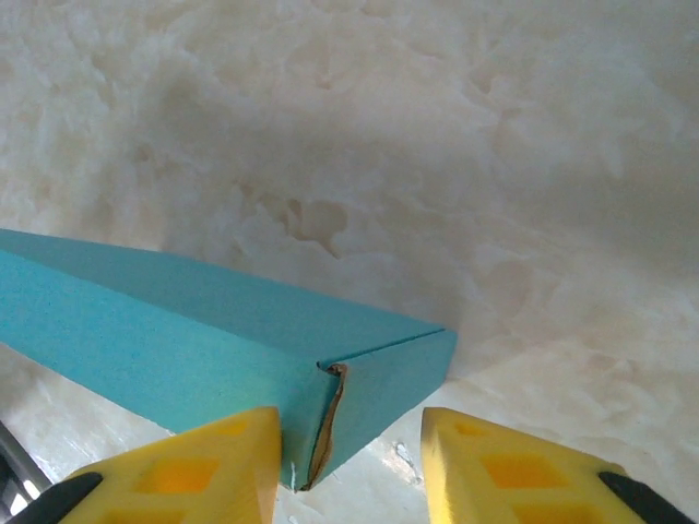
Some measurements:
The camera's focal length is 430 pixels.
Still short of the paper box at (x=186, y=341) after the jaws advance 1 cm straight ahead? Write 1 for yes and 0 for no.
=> 1
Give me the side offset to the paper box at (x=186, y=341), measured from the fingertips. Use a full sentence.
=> Relative to the jaws, the side-to-side position of the paper box at (x=186, y=341) is 1.7 in left.
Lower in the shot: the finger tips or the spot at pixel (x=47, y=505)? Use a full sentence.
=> The spot at pixel (x=47, y=505) is lower in the shot.
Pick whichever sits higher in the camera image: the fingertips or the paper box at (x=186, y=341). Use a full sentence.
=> In the camera image, the paper box at (x=186, y=341) appears higher than the fingertips.
